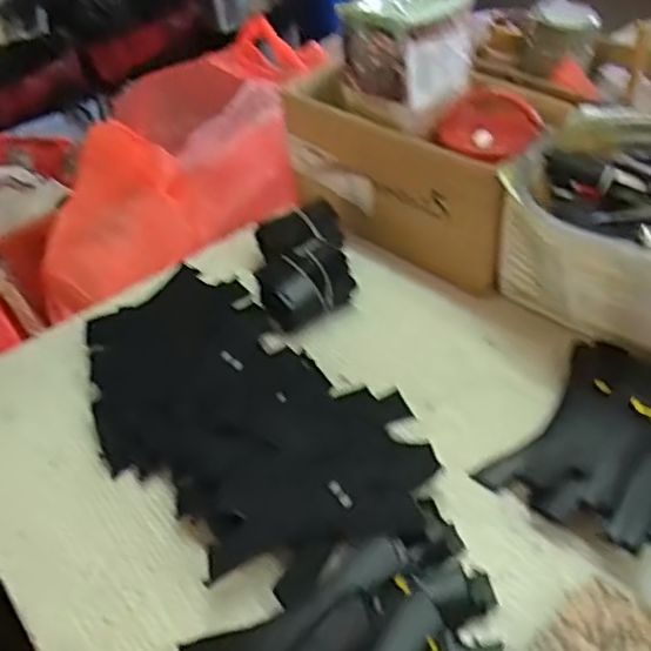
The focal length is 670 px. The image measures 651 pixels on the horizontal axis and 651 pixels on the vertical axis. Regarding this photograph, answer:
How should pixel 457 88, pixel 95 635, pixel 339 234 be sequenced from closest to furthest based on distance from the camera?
pixel 95 635 → pixel 457 88 → pixel 339 234

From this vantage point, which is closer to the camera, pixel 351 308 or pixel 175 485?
pixel 175 485

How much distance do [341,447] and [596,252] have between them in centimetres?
24.2

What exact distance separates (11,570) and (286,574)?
0.211 metres

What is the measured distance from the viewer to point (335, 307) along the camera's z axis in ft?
2.186

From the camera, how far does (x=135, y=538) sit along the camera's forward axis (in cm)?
51.5

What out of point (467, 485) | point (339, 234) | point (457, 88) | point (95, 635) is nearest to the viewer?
point (95, 635)

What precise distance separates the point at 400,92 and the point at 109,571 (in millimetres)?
486

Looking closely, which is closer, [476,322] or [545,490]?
[545,490]

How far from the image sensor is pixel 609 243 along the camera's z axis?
1.616 feet

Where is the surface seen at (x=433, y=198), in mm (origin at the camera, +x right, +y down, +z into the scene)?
(103, -122, 646)

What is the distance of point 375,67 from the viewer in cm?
63.3

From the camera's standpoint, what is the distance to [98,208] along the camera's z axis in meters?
0.951

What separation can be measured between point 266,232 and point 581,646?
49.8 centimetres

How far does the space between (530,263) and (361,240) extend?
193mm

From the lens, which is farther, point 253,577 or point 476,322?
point 476,322

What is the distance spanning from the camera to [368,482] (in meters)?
0.497

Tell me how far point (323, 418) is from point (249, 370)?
0.088 meters

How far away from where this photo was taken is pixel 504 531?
48.7cm

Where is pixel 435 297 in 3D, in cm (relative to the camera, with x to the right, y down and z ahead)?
(11.2, -2.8, 68.4)

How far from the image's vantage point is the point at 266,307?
0.678m

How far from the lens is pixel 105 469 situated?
1.826 ft

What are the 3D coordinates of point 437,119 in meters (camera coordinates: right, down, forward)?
(0.110, -0.203, 0.662)
